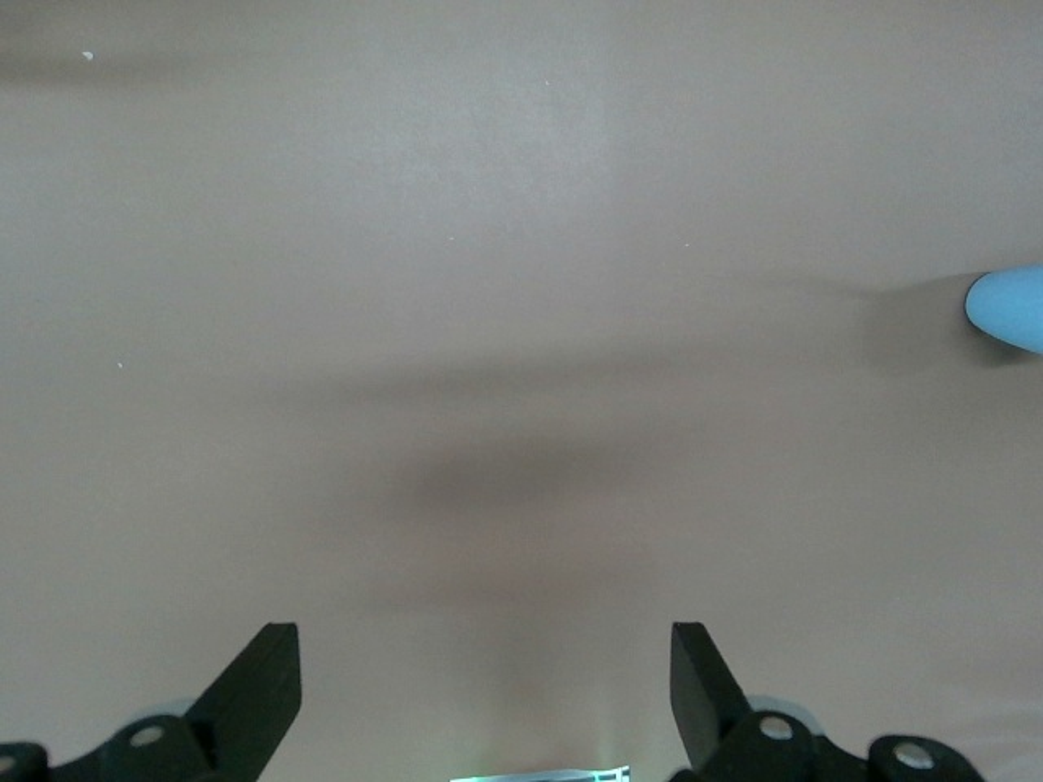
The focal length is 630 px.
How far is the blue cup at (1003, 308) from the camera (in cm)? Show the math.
Physical size ~ 6.2 cm
Endpoints: (1003, 271), (1003, 342)
Apparent size = 342 - 271 = 71 px
Distance from the camera = focal length * physical size / apparent size = 630 * 6.2 / 71 = 55.0 cm
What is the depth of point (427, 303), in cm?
55.0
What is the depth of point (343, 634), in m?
0.64
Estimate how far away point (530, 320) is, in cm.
55.7
